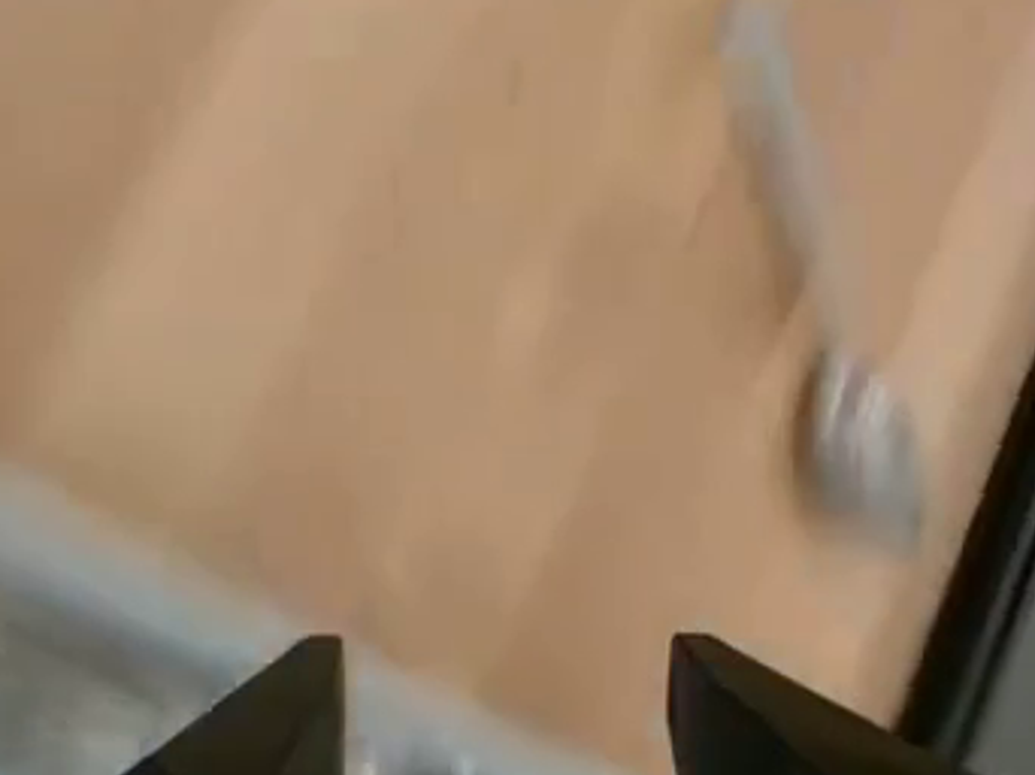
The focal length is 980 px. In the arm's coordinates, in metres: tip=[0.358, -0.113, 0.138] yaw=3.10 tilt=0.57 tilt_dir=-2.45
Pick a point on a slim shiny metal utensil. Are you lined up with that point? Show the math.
Slim shiny metal utensil: at (860, 461)
Spot straight below the gripper: (209, 591)
Offset right in the image: about 0.209 m
Offset up in the image: about 0.037 m
Image right, in the arm's axes = (cos(yaw), sin(yaw)) = (cos(3.10), sin(3.10)) = (-0.999, 0.042)
Image up, in the arm's axes = (-sin(yaw), cos(yaw)) = (-0.042, -0.999)
Move = offset right * image right + offset up * image up = 0.209 * (-0.999, 0.042) + 0.037 * (-0.042, -0.999) = (-0.210, -0.028) m
Target = tip + move = (0.358, -0.113) + (-0.210, -0.028) = (0.148, -0.141) m
Length of the move = sqrt((-0.210)^2 + (-0.028)^2) = 0.212 m
Lined up (within 0.02 m)? 0.212 >= 0.02, so no
